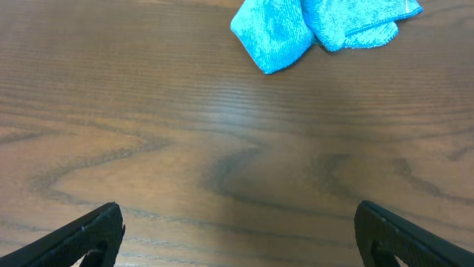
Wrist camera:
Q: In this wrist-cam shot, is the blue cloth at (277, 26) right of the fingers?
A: Yes
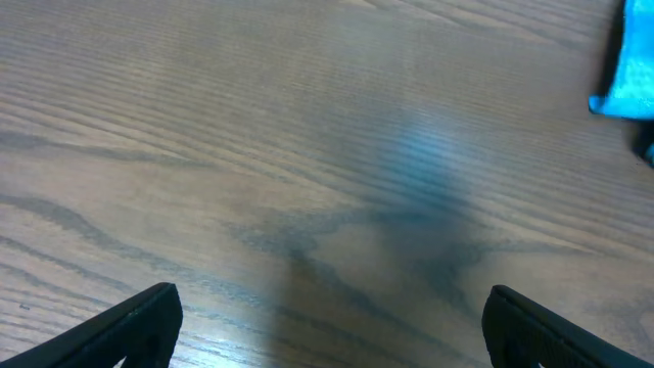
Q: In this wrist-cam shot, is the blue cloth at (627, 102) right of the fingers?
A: Yes
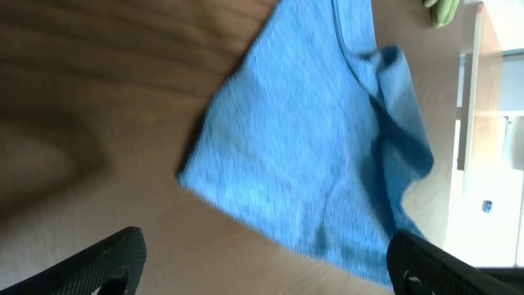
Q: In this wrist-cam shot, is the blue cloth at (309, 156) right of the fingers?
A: Yes
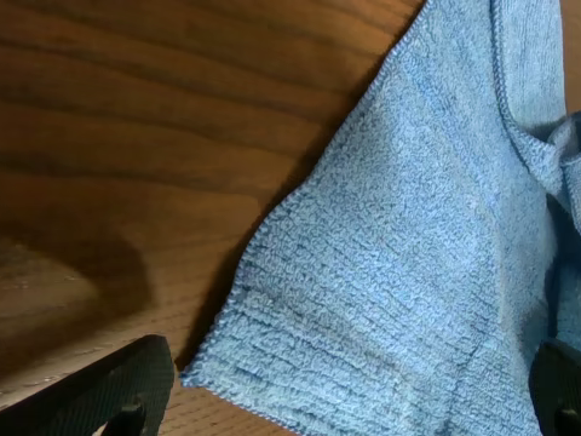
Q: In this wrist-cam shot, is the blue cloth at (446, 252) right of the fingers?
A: Yes
